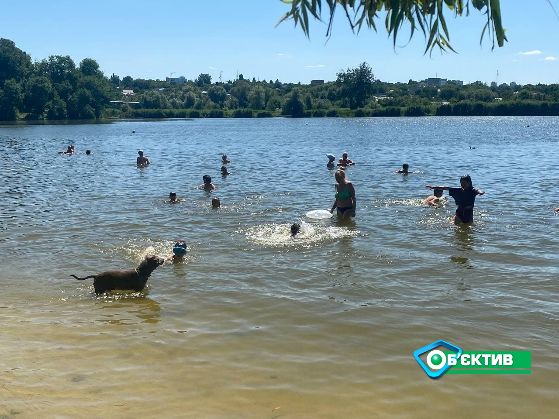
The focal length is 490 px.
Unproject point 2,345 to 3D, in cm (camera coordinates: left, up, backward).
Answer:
(350, -172, -620)

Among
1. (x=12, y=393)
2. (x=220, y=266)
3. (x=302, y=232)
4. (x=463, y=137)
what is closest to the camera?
(x=12, y=393)

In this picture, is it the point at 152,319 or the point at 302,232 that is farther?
the point at 302,232

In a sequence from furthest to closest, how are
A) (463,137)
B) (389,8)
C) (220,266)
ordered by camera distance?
(463,137) → (220,266) → (389,8)

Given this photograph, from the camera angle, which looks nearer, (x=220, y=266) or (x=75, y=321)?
(x=75, y=321)

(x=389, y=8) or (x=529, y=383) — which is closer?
(x=389, y=8)

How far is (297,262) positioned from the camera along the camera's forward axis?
9.76m

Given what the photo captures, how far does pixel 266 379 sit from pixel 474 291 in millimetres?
4305

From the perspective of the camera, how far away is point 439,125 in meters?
72.3

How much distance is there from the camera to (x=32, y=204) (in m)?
16.2

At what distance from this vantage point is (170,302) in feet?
25.7

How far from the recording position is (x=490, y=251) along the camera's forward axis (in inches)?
403

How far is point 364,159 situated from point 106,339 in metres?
25.0

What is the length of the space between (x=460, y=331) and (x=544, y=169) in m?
21.0

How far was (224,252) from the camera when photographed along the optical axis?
10570mm

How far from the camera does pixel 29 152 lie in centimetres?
3425

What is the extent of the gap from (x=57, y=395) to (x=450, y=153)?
104ft

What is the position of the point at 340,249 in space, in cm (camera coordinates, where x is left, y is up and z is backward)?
(-132, -86, -1059)

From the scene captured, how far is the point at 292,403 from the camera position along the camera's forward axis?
4.96 meters

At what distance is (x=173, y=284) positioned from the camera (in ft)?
28.5

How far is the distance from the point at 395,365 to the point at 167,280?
184 inches

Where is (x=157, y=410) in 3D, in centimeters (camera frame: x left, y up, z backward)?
(120, -197, -482)

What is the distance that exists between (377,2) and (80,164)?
2710 centimetres
